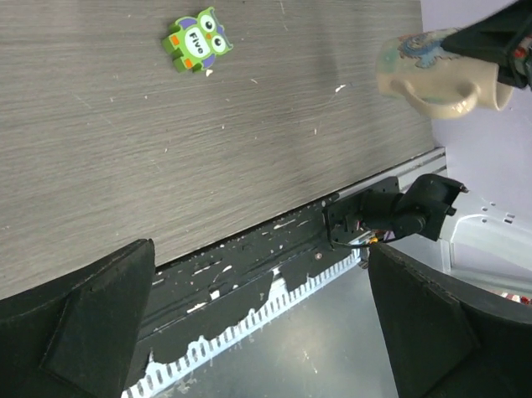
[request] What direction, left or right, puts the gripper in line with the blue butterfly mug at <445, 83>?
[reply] From what I can see, right.
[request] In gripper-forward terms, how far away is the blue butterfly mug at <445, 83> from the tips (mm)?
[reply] About 264 mm along the axis.
